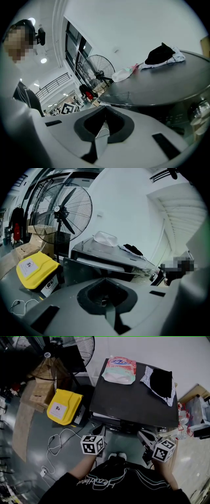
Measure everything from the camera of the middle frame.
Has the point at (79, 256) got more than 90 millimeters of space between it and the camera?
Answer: yes
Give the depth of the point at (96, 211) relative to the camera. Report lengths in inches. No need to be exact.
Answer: About 27 inches.
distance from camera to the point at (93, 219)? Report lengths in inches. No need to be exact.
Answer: Its depth is about 28 inches.
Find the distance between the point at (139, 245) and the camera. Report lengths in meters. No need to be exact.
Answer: Estimated at 1.04 meters.
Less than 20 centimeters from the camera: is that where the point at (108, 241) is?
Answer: no
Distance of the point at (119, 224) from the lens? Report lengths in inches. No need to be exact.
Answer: Somewhere near 32 inches.
